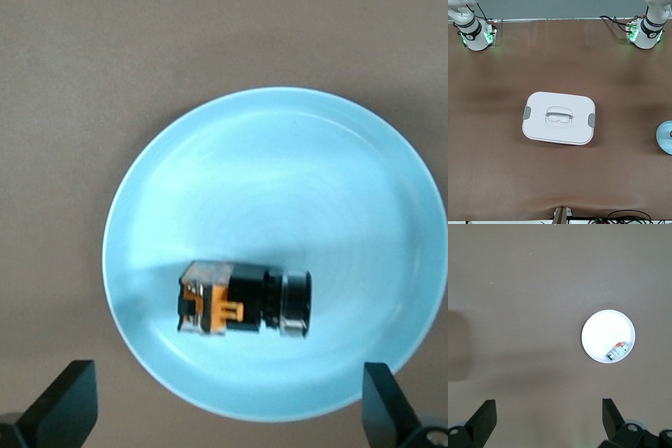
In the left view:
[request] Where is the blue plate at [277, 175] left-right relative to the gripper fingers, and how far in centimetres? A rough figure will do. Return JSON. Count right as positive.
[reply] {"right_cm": 2}
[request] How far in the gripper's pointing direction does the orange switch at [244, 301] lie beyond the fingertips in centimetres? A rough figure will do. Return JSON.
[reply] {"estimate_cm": 6}
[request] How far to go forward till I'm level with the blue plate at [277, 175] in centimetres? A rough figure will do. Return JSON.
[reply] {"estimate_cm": 9}
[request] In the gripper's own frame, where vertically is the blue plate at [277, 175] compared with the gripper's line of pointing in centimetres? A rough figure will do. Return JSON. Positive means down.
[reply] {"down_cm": -8}
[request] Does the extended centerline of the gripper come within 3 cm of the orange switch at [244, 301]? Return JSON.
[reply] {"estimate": true}
